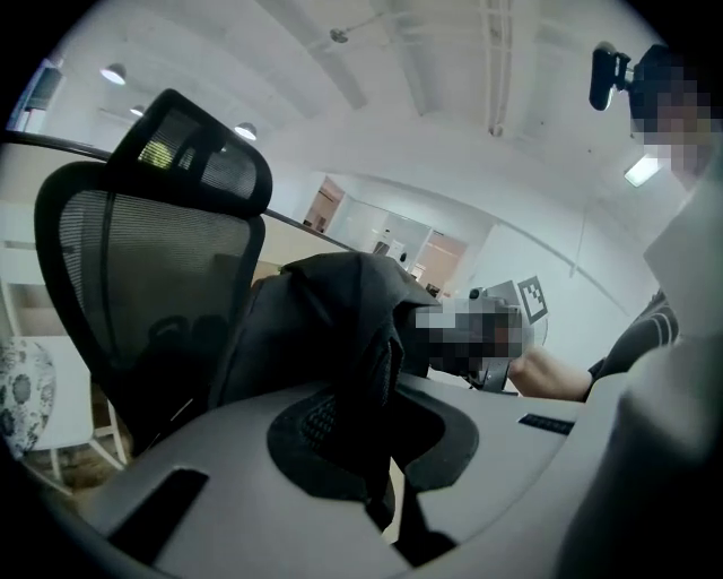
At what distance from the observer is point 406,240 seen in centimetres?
393.8

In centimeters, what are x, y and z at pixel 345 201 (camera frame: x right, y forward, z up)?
(-45.1, 429.7, 235.3)

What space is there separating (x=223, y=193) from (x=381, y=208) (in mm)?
4378

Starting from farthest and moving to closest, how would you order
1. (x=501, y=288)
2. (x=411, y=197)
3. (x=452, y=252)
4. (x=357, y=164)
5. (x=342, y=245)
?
(x=452, y=252)
(x=411, y=197)
(x=357, y=164)
(x=342, y=245)
(x=501, y=288)

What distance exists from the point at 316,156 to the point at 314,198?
866 millimetres

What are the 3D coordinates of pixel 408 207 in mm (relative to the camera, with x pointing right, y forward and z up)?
(1006, 3409, 1760)

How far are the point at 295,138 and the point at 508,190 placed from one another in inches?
166.49

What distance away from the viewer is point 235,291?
1.463ft

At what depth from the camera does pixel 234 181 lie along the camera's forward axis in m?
0.287

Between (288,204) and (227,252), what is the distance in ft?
11.627

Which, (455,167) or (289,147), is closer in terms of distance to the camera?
(455,167)

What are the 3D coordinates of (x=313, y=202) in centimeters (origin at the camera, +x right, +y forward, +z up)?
(-110.0, 356.3, 195.7)

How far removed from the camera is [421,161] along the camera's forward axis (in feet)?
6.264

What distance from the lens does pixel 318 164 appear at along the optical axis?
2.734m

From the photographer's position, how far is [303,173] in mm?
2986

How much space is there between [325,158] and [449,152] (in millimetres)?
2106

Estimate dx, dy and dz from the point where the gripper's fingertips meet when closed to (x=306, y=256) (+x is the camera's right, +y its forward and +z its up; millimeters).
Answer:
(-404, 1068, 288)

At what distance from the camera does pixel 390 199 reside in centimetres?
346.9

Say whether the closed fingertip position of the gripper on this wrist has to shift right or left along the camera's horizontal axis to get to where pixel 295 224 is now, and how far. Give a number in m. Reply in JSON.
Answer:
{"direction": "left", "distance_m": 0.419}

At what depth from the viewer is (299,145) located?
2912mm

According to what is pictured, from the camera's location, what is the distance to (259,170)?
0.320 metres

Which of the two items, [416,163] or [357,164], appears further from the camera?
[357,164]

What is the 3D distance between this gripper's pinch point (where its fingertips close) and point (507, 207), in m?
2.343

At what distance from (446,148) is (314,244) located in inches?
86.53

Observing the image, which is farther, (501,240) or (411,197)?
(411,197)

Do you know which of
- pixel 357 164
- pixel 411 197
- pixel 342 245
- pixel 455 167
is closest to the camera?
pixel 342 245
